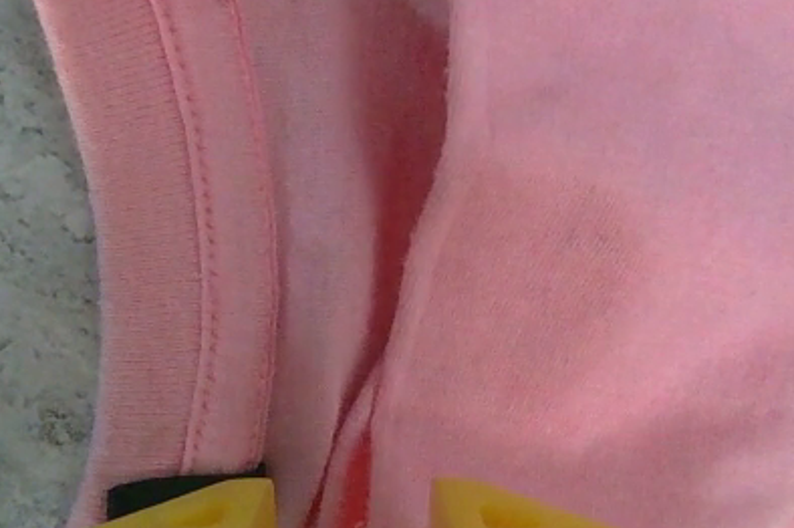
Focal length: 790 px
Can the camera see the pink t-shirt right now? Answer yes or no.
Yes.
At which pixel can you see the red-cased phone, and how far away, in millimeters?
No red-cased phone in view, so I can't say.
